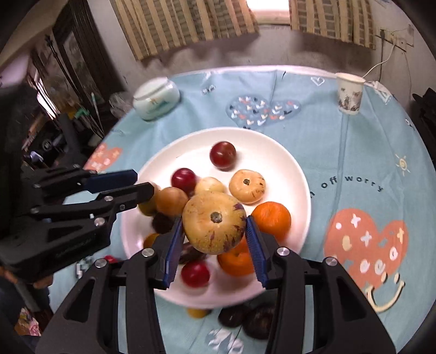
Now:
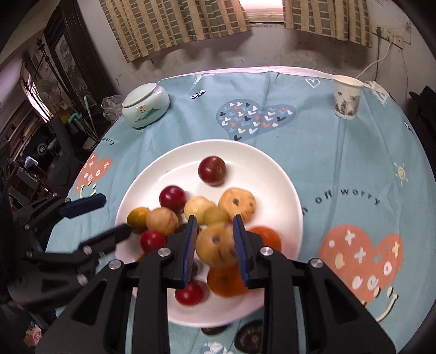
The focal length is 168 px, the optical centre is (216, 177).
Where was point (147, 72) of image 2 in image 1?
[155, 70]
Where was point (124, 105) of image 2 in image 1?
[135, 97]
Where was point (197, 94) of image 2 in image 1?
[206, 89]
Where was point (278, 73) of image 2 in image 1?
[284, 72]
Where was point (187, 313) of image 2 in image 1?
[193, 294]
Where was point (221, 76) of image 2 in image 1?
[229, 74]
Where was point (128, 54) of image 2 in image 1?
[137, 53]
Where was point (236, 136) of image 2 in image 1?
[245, 127]
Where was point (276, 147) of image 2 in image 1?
[283, 137]
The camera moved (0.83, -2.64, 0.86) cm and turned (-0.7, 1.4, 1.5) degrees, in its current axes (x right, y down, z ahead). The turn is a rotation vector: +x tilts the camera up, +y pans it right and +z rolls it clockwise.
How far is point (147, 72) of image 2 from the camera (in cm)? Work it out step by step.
Match in image 1: (155, 70)
Lens distortion: too large to triangulate
Estimated depth ≈ 102.1 cm
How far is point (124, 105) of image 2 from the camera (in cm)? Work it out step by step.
Match in image 1: (135, 97)
Lens distortion: too large to triangulate
Estimated depth ≈ 36.2 cm
